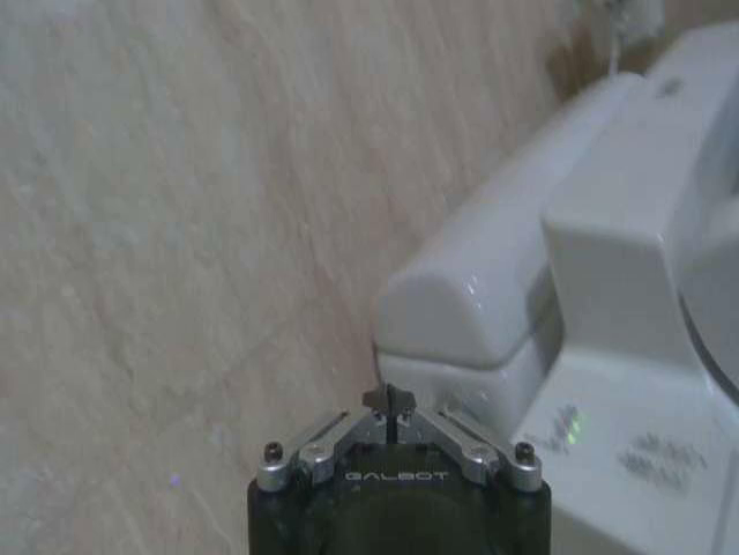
Operator: Does the point at (405, 414) fall at a range of less than 3 in from the camera?
Robot: no
Operator: Camera-to-point at (228, 238) range?
Robot: 15.4 in
Operator: From the camera's point of view, which is nearer: the point at (486, 511) or the point at (133, 23)?
Robot: the point at (486, 511)
Operator: Is the point at (168, 315) farther from the camera than the point at (685, 132)?
Robot: yes
Operator: Checking: how far is the point at (232, 333) from my camera right now?
Robot: 15.3 in
Operator: For the log: distance between the point at (486, 511) and the point at (405, 414)?
Robot: 2.2 in
